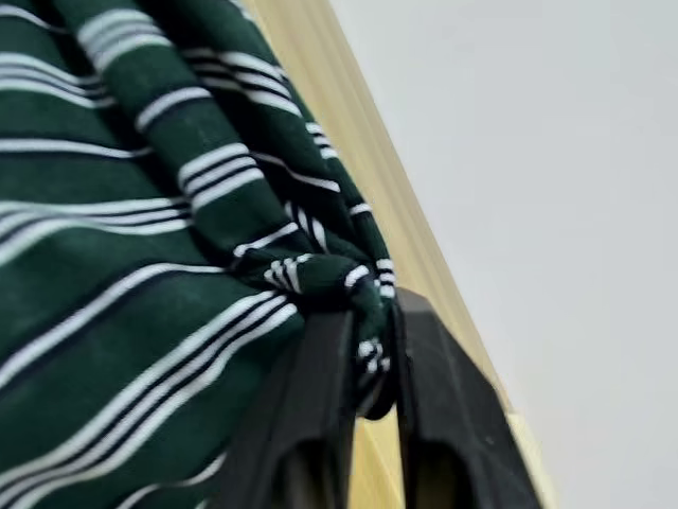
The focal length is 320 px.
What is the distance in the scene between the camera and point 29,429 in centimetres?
7.5

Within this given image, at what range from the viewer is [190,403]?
76 millimetres

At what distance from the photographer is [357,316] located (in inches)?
2.97

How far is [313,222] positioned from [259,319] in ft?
0.11

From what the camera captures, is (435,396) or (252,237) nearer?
(435,396)

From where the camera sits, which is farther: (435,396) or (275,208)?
(275,208)

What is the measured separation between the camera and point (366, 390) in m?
0.07

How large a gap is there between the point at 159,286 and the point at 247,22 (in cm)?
6.8

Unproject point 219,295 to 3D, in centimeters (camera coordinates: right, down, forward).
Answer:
(-3.1, 0.6, 8.0)

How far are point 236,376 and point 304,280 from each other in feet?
0.09

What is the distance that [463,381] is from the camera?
62 millimetres

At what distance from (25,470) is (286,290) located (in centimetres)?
7.9

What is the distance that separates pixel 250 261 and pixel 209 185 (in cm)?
2.3

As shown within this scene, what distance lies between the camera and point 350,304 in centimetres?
7.6

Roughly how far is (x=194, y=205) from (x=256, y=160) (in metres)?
0.02

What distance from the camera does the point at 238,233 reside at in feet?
0.30

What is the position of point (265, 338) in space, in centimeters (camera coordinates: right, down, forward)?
(-1.9, 1.6, 7.7)

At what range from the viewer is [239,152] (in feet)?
0.28

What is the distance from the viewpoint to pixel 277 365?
65mm

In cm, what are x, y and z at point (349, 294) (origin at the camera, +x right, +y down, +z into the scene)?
(0.1, 0.5, 7.7)
